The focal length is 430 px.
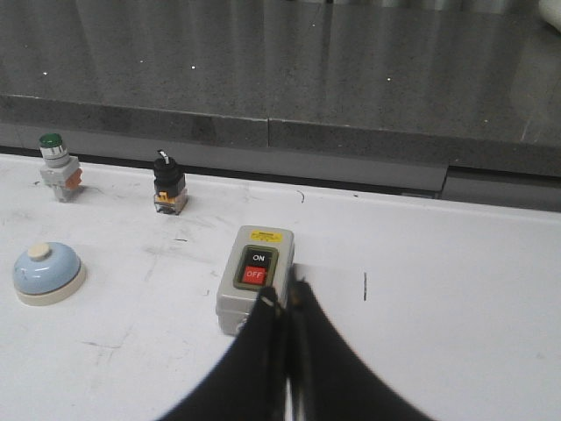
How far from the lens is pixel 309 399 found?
0.065m

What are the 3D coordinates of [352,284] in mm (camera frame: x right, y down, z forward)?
(76, 85, 438)

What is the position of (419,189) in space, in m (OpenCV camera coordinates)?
(0.184, -0.015, 0.562)

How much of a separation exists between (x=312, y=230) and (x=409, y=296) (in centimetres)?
13.2

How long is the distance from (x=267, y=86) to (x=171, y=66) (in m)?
0.163

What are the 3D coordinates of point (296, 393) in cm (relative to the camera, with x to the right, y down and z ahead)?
(0.4, 3.8, 8.6)

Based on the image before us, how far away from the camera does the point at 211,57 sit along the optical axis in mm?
694

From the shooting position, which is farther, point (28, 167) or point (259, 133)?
point (28, 167)

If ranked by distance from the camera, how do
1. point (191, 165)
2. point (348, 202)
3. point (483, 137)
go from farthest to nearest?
1. point (191, 165)
2. point (348, 202)
3. point (483, 137)

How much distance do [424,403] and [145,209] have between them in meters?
0.365

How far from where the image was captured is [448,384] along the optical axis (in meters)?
0.353

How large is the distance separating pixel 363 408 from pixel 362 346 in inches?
13.31

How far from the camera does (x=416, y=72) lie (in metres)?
0.657

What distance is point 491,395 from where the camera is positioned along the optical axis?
1.136 ft

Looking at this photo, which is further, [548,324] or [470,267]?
[470,267]

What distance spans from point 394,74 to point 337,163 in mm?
192

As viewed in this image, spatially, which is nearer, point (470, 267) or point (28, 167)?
point (470, 267)

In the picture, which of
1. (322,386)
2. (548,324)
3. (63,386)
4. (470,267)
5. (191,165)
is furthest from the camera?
(191,165)

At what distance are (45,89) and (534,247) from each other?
2.082ft

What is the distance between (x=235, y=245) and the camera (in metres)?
0.407

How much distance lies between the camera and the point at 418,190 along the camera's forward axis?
1.849 ft

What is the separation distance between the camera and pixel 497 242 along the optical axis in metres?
0.492

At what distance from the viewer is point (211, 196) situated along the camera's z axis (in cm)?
55.1
